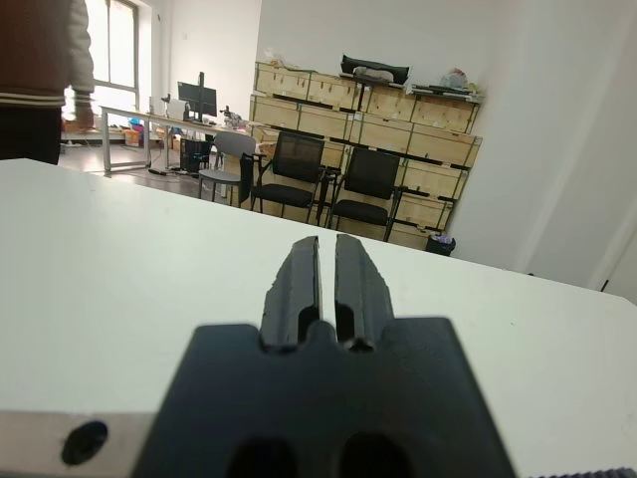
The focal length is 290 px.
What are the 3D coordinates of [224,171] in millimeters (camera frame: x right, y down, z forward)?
(-908, -728, 2568)

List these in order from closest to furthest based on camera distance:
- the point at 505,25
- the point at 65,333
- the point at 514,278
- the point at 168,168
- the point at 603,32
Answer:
1. the point at 65,333
2. the point at 514,278
3. the point at 603,32
4. the point at 505,25
5. the point at 168,168

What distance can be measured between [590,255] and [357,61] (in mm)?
2481

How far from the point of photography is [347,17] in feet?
8.81

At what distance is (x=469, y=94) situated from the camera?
101.53 inches

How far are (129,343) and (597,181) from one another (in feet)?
9.55

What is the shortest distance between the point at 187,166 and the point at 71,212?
3615 mm

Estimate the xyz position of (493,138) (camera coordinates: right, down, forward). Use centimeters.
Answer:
(133.5, -94.7, 239.5)

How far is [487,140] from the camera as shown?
2.41 metres

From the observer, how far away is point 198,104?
11.491ft

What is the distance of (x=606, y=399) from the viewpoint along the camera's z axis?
0.947ft

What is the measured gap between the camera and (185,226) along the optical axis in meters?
0.49

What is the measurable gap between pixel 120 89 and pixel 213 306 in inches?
211.26

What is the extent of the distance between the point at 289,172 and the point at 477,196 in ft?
5.37

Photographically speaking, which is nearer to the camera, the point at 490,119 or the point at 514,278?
the point at 514,278

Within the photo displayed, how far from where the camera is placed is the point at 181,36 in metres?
3.83

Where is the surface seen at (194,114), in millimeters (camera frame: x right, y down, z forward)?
(-1624, -1711, 3566)

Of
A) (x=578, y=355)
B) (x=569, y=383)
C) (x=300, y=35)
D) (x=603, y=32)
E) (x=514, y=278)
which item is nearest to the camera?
(x=569, y=383)

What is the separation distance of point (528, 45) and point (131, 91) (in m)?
4.91

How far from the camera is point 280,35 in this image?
9.315 ft

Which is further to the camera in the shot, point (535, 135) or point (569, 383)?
point (535, 135)

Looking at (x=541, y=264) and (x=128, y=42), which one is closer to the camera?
(x=541, y=264)

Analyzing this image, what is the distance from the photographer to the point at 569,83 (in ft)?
6.81
